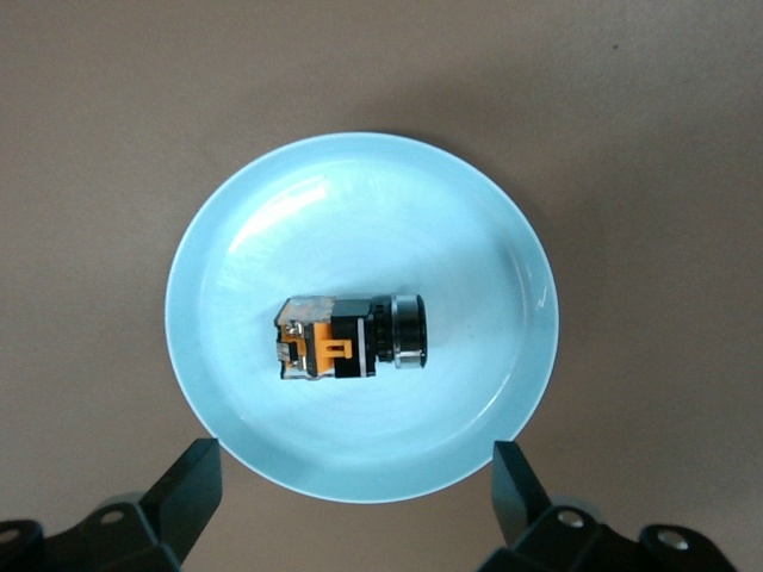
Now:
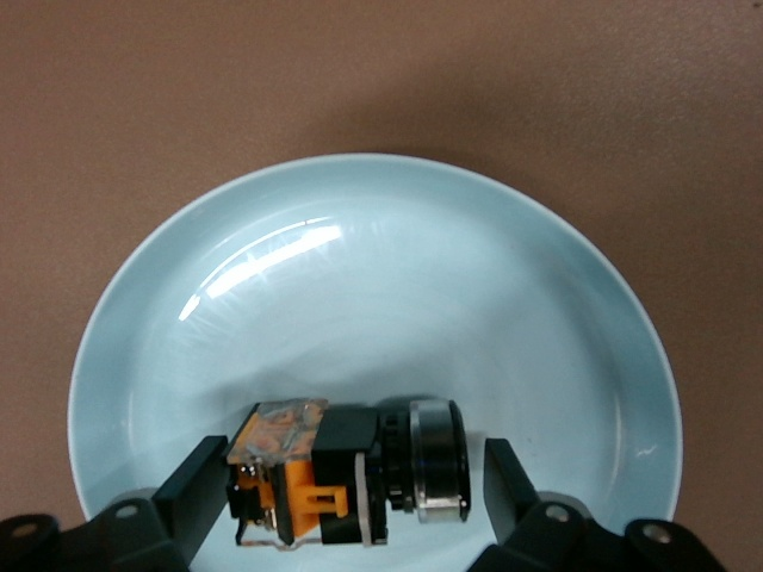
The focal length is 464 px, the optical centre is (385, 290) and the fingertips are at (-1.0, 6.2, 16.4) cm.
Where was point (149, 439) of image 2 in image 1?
[212, 324]
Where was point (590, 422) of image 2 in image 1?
[508, 317]
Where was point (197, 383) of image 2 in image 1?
[246, 284]
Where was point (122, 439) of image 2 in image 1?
[195, 324]
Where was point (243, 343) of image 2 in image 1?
[280, 257]
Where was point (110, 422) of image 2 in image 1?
[189, 312]
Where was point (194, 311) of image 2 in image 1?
[248, 235]
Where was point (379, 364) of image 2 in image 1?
[371, 273]
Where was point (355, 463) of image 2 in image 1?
[358, 324]
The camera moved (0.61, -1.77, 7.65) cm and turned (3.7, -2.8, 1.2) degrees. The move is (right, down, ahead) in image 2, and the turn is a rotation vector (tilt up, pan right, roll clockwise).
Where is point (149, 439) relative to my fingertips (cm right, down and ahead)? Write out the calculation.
Match in image 1: (212, 324)
Lens distortion: small
With the camera's turn undone = (212, 324) rotated by (-3.7, 2.8, -1.2) degrees = (237, 357)
Disparity in x = 237 - 149 = 88 px
Pixels from centre = 237 - 385 = -148 px
Depth = (focal length · move right - pixels from centre · move ahead) / disparity = (464 · 0.61 - (-148) · 7.65) / 88 = (283.04 - (-1132.2)) / 88 = 1415.24 / 88 = 16.1 cm
Right of the camera = (x - centre x) · depth / focal length = (149 - 385) · 16.1 / 464 = -8.2 cm
Down from the camera = (y - centre y) · depth / focal length = (439 - 290) · 16.1 / 464 = 5.2 cm
Offset = (right, down, depth) - fingertips = (-8.2, 5.2, 16.1) - (-1.0, 6.2, 16.4) = (-7.2, -1.0, -0.3) cm
Between the fingers? no
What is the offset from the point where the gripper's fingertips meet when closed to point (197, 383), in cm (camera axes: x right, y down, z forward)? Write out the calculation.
Match in image 1: (246, 284)
Lens distortion: small
With the camera's turn undone = (246, 284) rotated by (-3.7, 2.8, -1.2) degrees = (270, 317)
Disparity in x = 270 - 197 = 73 px
Pixels from centre = 270 - 385 = -115 px
Depth = (focal length · move right - pixels from centre · move ahead) / disparity = (464 · 0.61 - (-115) · 7.65) / 73 = (283.04 - (-879.75)) / 73 = 1162.79 / 73 = 15.9 cm
Right of the camera = (x - centre x) · depth / focal length = (197 - 385) · 15.9 / 464 = -6.4 cm
Down from the camera = (y - centre y) · depth / focal length = (383 - 290) · 15.9 / 464 = 3.2 cm
Offset = (right, down, depth) - fingertips = (-6.4, 3.2, 15.9) - (-1.0, 6.2, 16.4) = (-5.4, -3.0, -0.5) cm
Between the fingers? no
